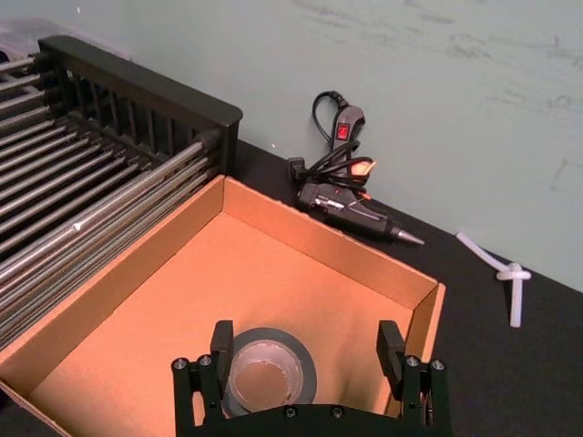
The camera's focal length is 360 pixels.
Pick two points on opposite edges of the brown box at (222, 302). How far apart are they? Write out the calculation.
Real size ~ 25.5 cm
Opposite edges: (36, 323), (435, 280)
Size in the image = sqrt((435 - 36)**2 + (323 - 280)**2) = 401 px
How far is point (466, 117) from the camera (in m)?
0.297
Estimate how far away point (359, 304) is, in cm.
28.6
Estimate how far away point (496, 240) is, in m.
0.349
